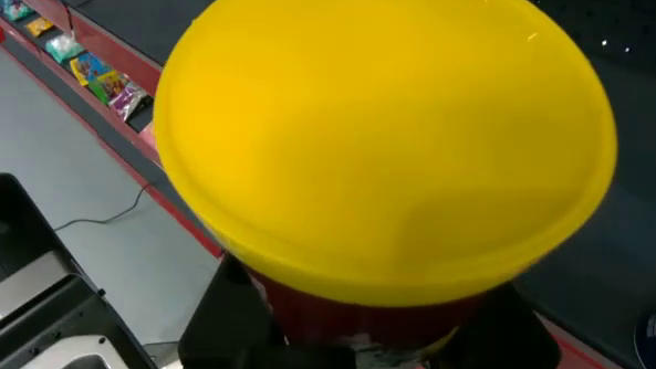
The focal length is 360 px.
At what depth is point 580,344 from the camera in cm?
22.9

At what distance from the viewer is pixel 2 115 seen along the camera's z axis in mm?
1716

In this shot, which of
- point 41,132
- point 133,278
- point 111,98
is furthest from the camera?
point 41,132

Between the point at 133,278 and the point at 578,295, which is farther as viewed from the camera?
the point at 133,278

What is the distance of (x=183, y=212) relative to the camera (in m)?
1.276

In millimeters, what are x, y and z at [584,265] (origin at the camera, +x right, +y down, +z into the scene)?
(179, 57, 257)

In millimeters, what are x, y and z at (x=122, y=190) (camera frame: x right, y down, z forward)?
(-827, 25, 1422)

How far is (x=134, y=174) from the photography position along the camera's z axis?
142.2 centimetres

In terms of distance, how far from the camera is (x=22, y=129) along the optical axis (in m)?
1.650

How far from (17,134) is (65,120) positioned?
0.241 m

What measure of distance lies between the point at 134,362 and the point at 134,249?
1.036m

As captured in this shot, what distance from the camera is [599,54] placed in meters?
0.386

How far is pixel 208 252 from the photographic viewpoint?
4.119ft

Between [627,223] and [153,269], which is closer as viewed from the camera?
[627,223]

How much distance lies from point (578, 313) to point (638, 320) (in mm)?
35

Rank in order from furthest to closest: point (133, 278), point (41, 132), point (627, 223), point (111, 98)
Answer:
1. point (41, 132)
2. point (133, 278)
3. point (111, 98)
4. point (627, 223)

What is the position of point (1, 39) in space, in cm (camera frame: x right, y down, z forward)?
(-175.1, -78.2, 189.2)

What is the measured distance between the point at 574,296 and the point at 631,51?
27.5cm

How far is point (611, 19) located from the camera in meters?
0.362

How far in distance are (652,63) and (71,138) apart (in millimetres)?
1913

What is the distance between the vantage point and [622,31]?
1.188 feet

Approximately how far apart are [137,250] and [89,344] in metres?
0.997

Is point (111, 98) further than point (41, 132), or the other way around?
point (41, 132)
